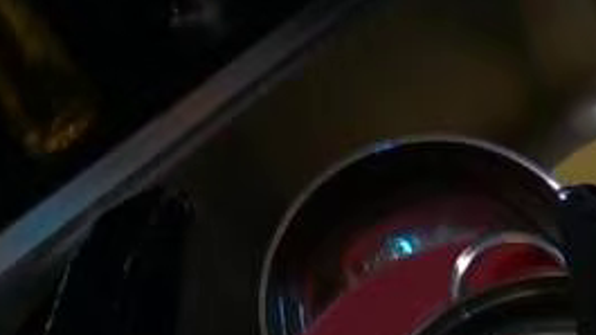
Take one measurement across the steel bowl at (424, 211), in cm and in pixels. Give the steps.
Real size ≈ 14.8 cm
Edge pixels: (259, 291), (531, 161)
Size in the image = sqrt((531 - 259)^2 + (291 - 161)^2) = 301 px
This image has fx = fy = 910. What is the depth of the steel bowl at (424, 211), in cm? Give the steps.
Depth = focal length * real size / size in the image = 910 * 14.8 / 301 = 44.7 cm
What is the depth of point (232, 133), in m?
0.523
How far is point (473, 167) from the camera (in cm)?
46.3
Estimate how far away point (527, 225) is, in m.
0.445
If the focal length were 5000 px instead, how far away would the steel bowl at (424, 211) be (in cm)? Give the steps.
Depth = focal length * real size / size in the image = 5000 * 14.8 / 301 = 245.8 cm
